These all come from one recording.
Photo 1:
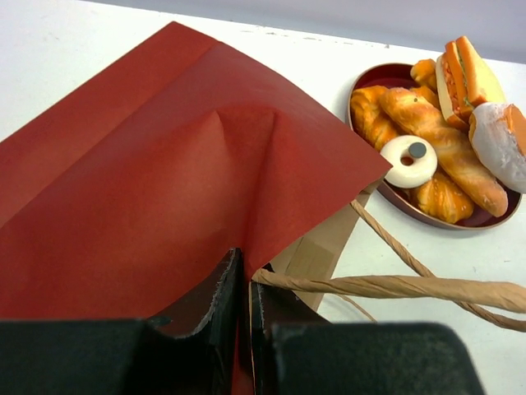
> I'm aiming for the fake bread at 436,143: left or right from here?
My answer: right.
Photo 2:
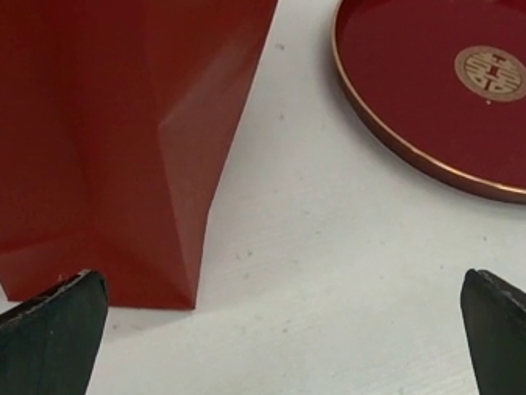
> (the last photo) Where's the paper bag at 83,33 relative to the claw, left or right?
That's left.
